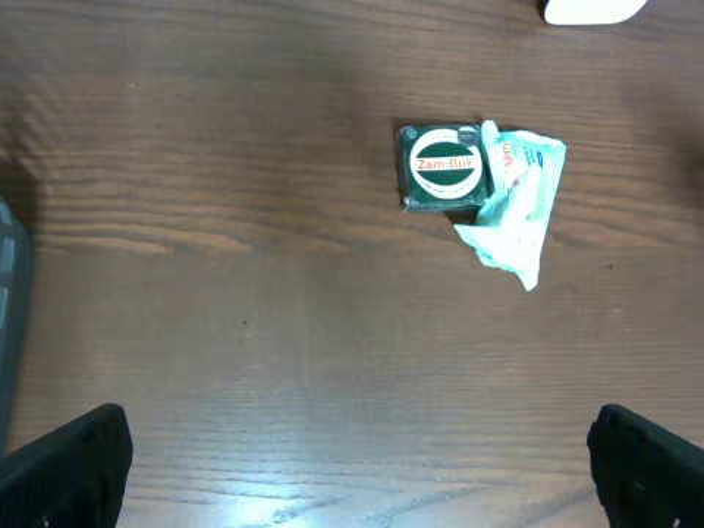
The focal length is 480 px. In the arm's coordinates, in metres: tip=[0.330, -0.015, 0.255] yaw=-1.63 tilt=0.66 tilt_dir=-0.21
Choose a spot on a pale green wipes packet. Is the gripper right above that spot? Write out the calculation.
Pale green wipes packet: at (506, 235)
Spot straight below the gripper: (314, 378)
Gap right in the picture ~ 0.136 m
Gap up in the picture ~ 0.103 m
Picture right, in the arm's axes = (cos(yaw), sin(yaw)) = (cos(-1.63), sin(-1.63)) = (-0.059, -0.998)
Picture up, in the arm's axes = (-sin(yaw), cos(yaw)) = (0.998, -0.059)
Move = gap right * picture right + gap up * picture up = 0.136 * (-0.059, -0.998) + 0.103 * (0.998, -0.059) = (0.095, -0.142) m
New position = tip + move = (0.330, -0.015) + (0.095, -0.142) = (0.425, -0.157) m
Length of the move = sqrt(0.095**2 + (-0.142)**2) = 0.171 m
Lined up (within 0.02 m)? 0.171 >= 0.02, so no
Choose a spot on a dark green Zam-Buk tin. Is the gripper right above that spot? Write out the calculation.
Dark green Zam-Buk tin: at (445, 176)
Spot straight below the gripper: (314, 378)
Gap right in the picture ~ 0.094 m
Gap up in the picture ~ 0.150 m
Picture right, in the arm's axes = (cos(yaw), sin(yaw)) = (cos(-1.63), sin(-1.63)) = (-0.059, -0.998)
Picture up, in the arm's axes = (-sin(yaw), cos(yaw)) = (0.998, -0.059)
Move = gap right * picture right + gap up * picture up = 0.094 * (-0.059, -0.998) + 0.150 * (0.998, -0.059) = (0.144, -0.103) m
New position = tip + move = (0.330, -0.015) + (0.144, -0.103) = (0.474, -0.118) m
Length of the move = sqrt(0.144**2 + (-0.103)**2) = 0.177 m
Lined up (within 0.02 m)? 0.177 >= 0.02, so no
